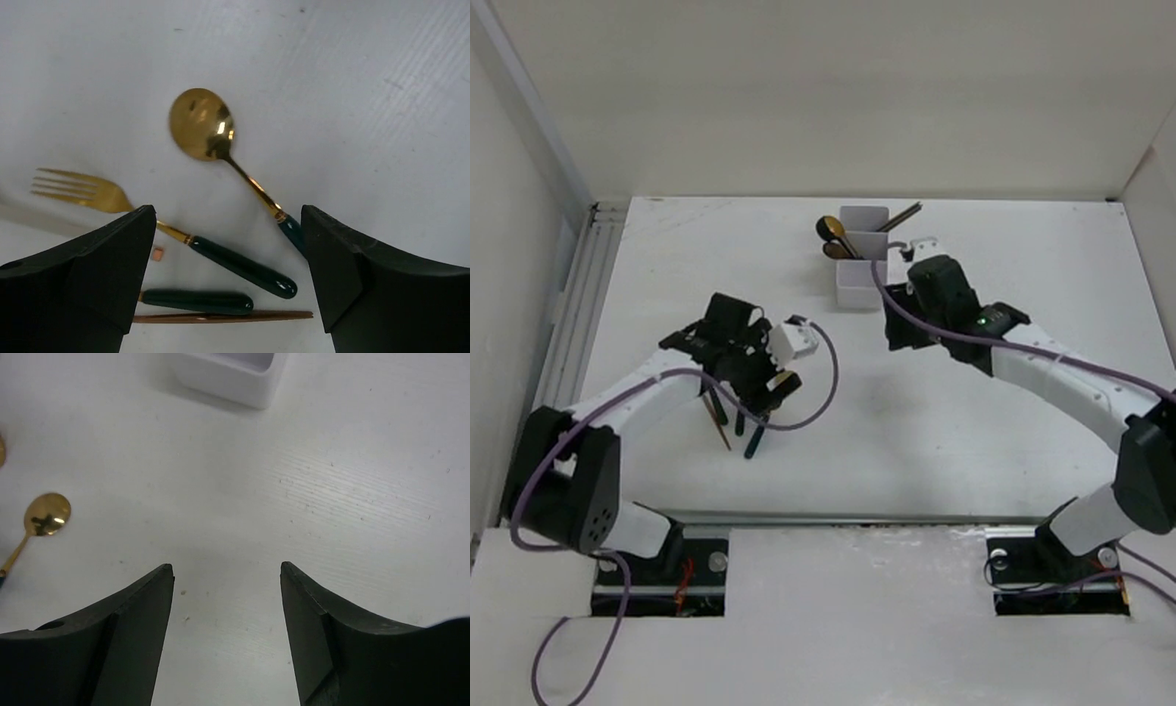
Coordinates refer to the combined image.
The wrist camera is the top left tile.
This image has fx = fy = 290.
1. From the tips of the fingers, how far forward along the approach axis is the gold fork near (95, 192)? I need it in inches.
About 1.5 in
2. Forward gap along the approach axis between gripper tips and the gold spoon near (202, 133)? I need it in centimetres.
About 5.7 cm
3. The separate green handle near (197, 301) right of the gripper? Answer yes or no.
No
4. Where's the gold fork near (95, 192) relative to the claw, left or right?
Left
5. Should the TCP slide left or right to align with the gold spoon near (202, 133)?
Left
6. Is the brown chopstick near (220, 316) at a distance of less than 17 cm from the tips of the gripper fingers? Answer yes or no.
Yes
